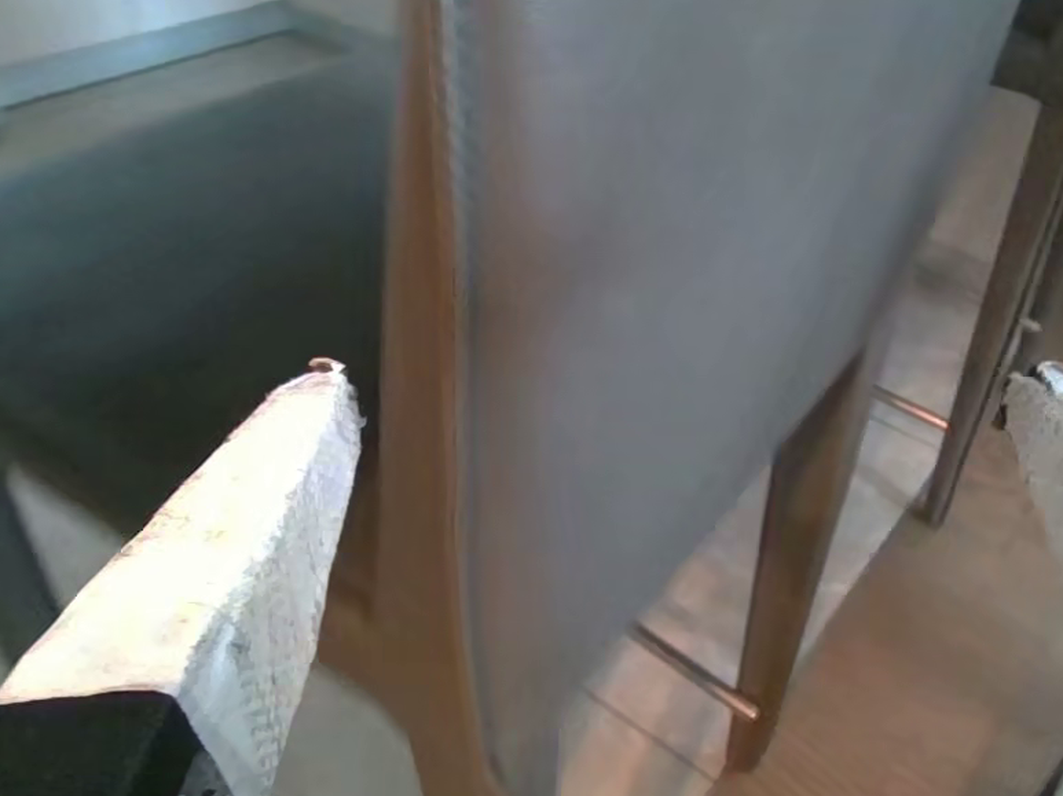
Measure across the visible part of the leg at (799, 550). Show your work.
True span ≈ 4.7 cm
Edges: (761, 539), (825, 559)
Span in pixels = √((825 − 761)² + (559 − 539)²) = 67 px
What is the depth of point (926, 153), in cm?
40.2
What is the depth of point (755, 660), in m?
0.71
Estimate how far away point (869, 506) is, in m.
1.19
